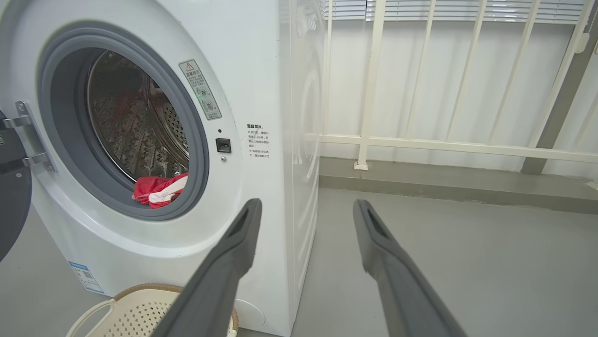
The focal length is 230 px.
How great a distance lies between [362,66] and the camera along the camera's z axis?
4.120ft

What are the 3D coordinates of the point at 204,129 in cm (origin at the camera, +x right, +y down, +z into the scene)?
(-14.6, -5.9, 36.5)

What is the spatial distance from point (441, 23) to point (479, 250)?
3.375ft

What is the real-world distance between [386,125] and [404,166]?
0.27 meters

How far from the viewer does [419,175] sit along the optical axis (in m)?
1.25

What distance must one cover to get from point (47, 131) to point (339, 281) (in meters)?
0.79

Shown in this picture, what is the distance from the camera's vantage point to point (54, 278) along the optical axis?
69.8cm

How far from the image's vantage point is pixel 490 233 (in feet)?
2.94

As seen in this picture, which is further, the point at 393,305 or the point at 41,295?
the point at 41,295

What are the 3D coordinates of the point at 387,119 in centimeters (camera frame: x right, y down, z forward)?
(49.8, -27.1, 132.5)

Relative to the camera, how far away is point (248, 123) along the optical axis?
325 mm

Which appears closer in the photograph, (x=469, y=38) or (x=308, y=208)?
(x=308, y=208)

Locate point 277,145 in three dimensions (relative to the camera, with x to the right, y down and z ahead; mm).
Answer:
(-30, -32, 329)

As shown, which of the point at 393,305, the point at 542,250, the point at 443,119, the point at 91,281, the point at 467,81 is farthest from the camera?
the point at 443,119

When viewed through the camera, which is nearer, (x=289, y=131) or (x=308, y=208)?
(x=289, y=131)

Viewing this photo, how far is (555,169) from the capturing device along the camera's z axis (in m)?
1.22

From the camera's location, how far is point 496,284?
0.67 meters

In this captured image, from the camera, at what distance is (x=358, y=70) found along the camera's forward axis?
4.149 feet

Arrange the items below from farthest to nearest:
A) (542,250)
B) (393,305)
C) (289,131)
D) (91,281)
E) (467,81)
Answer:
(467,81) → (542,250) → (91,281) → (289,131) → (393,305)

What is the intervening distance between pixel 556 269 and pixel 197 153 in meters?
1.15

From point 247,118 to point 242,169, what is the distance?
79mm

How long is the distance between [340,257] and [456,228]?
1.758 ft

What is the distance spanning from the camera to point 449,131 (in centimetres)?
118.3
